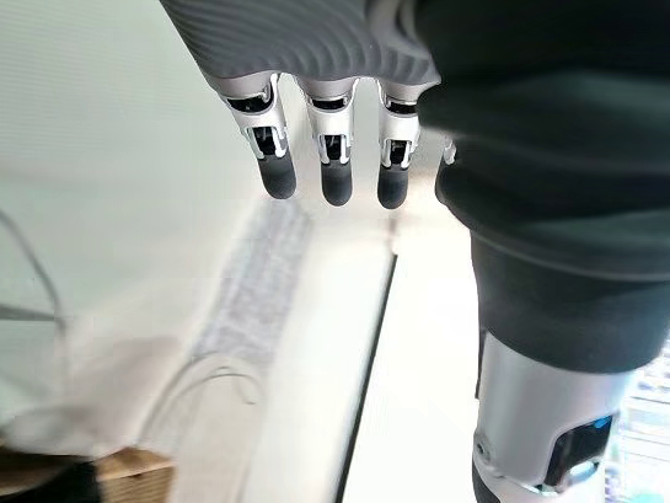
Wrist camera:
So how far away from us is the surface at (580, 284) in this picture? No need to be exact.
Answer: 0.07 m
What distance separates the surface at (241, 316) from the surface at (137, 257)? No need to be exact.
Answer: 0.77 m
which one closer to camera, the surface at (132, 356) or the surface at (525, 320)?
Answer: the surface at (525, 320)
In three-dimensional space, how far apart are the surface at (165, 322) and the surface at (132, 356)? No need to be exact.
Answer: 0.04 m
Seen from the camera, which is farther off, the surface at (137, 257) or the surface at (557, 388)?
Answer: the surface at (137, 257)
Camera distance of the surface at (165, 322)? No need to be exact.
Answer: 0.34 m
